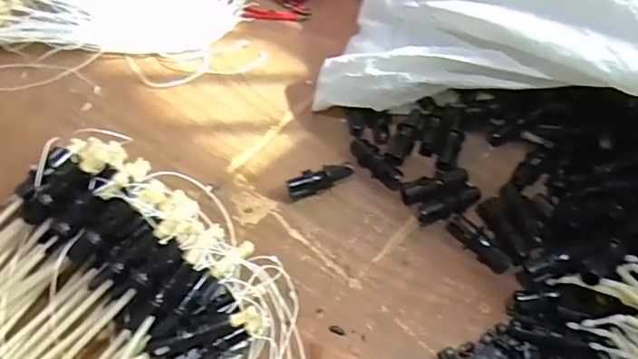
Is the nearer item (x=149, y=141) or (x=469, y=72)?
(x=469, y=72)

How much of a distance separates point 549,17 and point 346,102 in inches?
8.03

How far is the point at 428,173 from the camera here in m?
0.53

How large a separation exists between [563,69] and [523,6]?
0.248ft

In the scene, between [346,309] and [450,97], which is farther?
[450,97]

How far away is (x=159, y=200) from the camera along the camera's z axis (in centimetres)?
43.8

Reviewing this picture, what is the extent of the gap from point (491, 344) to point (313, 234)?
185mm

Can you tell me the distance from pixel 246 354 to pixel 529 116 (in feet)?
1.22

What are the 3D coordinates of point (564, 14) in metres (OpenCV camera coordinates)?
(0.206, -0.139, 0.439)

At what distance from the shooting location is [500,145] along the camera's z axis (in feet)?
1.84

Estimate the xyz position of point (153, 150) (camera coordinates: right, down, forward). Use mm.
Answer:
(-174, -31, 551)

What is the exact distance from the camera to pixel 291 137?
568 mm

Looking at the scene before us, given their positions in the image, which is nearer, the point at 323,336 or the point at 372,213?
the point at 323,336

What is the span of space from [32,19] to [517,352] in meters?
0.63

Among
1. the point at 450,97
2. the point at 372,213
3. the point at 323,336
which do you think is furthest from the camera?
the point at 450,97

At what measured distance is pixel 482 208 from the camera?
1.684 ft

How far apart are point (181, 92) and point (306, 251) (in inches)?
9.75

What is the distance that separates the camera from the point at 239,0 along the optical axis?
674 mm

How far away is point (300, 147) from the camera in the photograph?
1.837 feet

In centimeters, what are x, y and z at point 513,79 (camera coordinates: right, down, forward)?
(17.1, -8.8, 46.1)

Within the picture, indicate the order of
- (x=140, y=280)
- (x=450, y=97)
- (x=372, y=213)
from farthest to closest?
1. (x=450, y=97)
2. (x=372, y=213)
3. (x=140, y=280)

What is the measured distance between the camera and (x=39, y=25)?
619 millimetres

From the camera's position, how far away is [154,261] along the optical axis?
1.323ft
